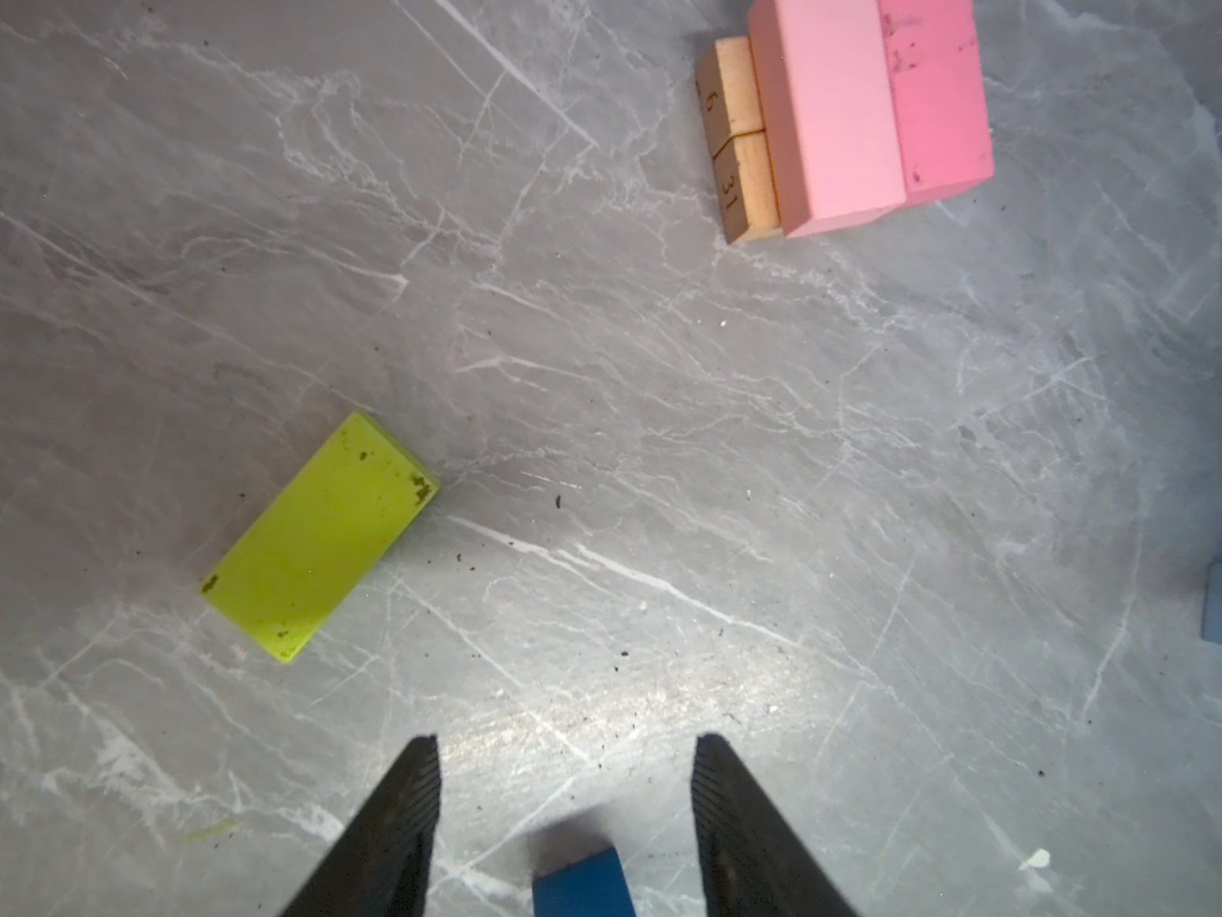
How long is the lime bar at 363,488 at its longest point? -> I make the lime bar at 363,488 about 6.1 cm.
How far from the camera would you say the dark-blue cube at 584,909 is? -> About 16.0 cm from the camera.
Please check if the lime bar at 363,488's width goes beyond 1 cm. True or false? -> True.
